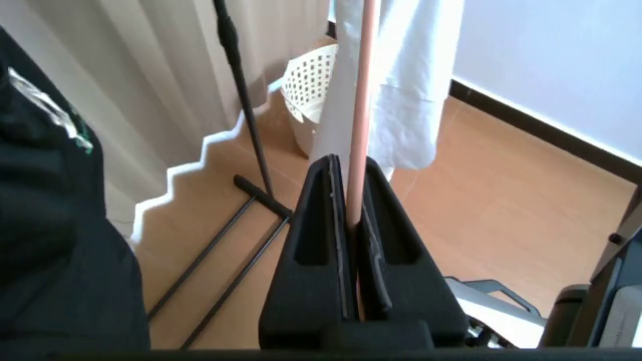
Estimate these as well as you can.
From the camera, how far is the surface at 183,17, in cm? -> Around 98 centimeters.
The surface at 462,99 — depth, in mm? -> It's about 1652 millimeters away.
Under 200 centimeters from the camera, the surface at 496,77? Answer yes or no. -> yes
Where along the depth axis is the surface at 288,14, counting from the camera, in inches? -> That's 55 inches.
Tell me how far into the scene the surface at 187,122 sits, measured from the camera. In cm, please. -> 126 centimeters.
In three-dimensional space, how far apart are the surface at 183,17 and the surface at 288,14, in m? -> Estimated: 0.56 meters.
